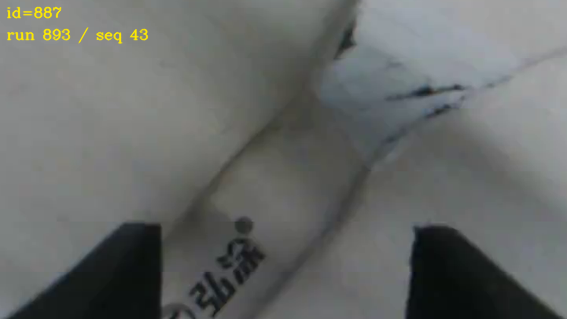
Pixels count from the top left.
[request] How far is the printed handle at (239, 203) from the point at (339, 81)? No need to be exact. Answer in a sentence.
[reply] The distance of the printed handle at (239, 203) from the point at (339, 81) is about 32 mm.
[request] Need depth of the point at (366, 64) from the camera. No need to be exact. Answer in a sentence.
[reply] Seen from the camera, the point at (366, 64) lies at a depth of 132 mm.
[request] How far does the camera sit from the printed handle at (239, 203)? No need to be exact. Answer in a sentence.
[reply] The printed handle at (239, 203) has a depth from the camera of 143 mm.
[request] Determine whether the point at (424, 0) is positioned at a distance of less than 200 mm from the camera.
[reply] Yes.
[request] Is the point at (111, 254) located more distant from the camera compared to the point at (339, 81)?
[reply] No.
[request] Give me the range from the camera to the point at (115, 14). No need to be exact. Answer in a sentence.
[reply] The distance between the lens and the point at (115, 14) is 142 mm.
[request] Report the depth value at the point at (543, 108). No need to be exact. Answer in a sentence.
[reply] The point at (543, 108) is at a depth of 138 mm.
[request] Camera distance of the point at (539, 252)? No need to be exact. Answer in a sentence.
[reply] Seen from the camera, the point at (539, 252) lies at a depth of 146 mm.
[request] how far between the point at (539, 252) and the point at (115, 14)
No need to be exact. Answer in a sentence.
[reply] The Euclidean distance from the point at (539, 252) to the point at (115, 14) measures 99 mm.
